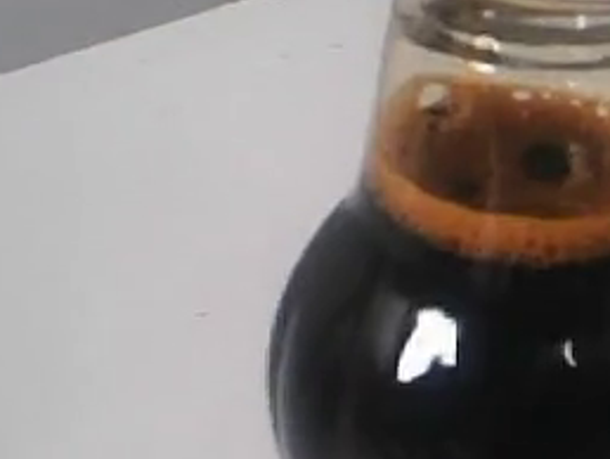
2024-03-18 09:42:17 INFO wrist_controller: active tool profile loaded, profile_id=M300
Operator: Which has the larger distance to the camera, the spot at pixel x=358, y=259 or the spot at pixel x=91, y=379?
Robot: The spot at pixel x=91, y=379
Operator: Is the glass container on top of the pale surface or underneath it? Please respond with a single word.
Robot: On
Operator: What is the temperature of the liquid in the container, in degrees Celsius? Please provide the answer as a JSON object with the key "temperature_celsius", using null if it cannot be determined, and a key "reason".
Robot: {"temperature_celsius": null, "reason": "The temperature of the liquid cannot be determined from a photograph."}
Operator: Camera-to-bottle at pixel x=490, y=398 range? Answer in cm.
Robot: 13.5 centimeters
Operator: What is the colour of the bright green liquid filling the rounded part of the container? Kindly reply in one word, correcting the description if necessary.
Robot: Black
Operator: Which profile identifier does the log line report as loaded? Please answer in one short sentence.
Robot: The loaded profile identifier is M300.
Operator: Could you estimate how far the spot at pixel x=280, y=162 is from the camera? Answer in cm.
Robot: 49.2 centimeters
